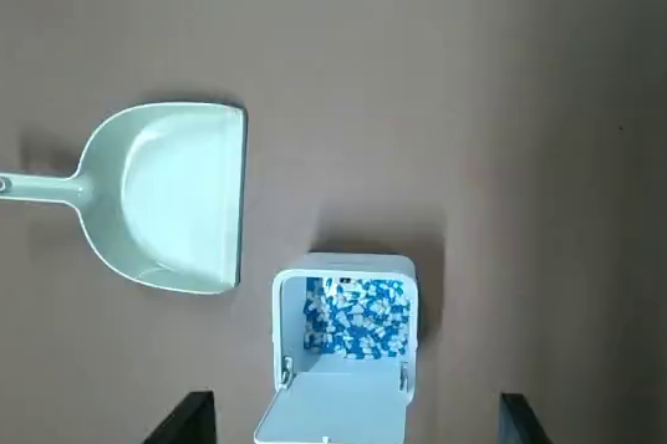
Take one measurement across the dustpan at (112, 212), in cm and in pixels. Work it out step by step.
True size ≈ 19.1 cm
Edges: (110, 266), (117, 114)
Size in pixels = √((117 − 110)² + (266 − 114)²) = 152 px
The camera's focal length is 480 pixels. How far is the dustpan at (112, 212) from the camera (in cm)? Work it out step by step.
Distance = focal length × true size / size in pixels = 480 × 19.1 / 152 = 60.3 cm
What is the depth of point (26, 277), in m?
0.64
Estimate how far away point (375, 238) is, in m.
0.60
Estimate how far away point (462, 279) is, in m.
0.61
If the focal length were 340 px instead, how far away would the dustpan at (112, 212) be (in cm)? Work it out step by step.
Distance = focal length × true size / size in pixels = 340 × 19.1 / 152 = 42.7 cm
